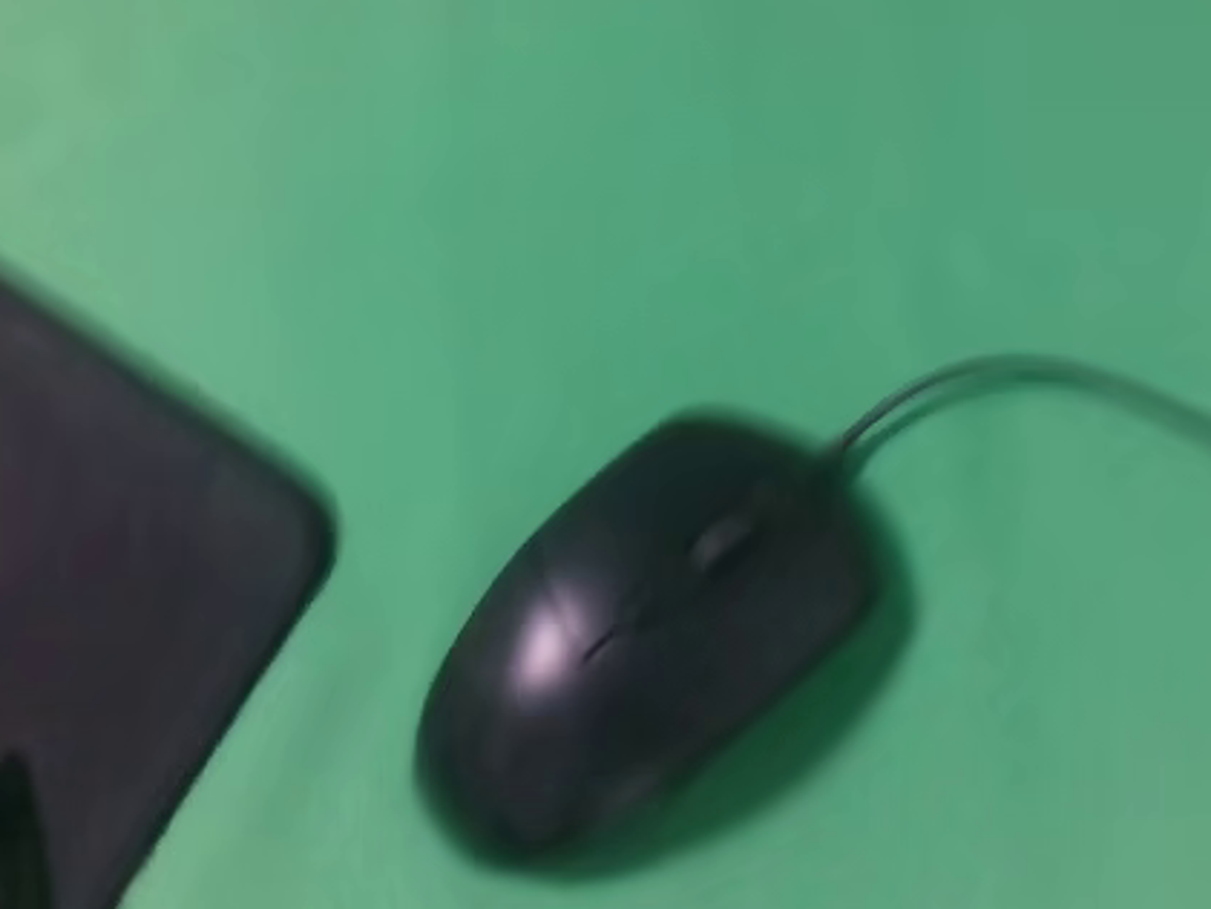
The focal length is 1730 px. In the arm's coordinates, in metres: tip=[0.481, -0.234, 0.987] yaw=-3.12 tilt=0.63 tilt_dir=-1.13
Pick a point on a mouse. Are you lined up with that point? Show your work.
Mouse: pixel (645, 619)
Going straight down, the gripper lands at: (1019, 707)
Offset right in the picture ~ -0.070 m
Offset up in the picture ~ 0.018 m
Picture right, in the arm's axes = (cos(yaw), sin(yaw)) = (cos(-3.12), sin(-3.12)) = (-1.000, -0.022)
Picture up, in the arm's axes = (-sin(yaw), cos(yaw)) = (0.022, -1.000)
Move = offset right * picture right + offset up * picture up = -0.070 * (-1.000, -0.022) + 0.018 * (0.022, -1.000) = (0.070, -0.016) m
Goal = tip + move = (0.481, -0.234) + (0.070, -0.016) = (0.551, -0.250) m
Length of the move = sqrt(0.070**2 + (-0.016)**2) = 0.072 m
Lined up (within 0.02 m)? 0.072 >= 0.02, so no
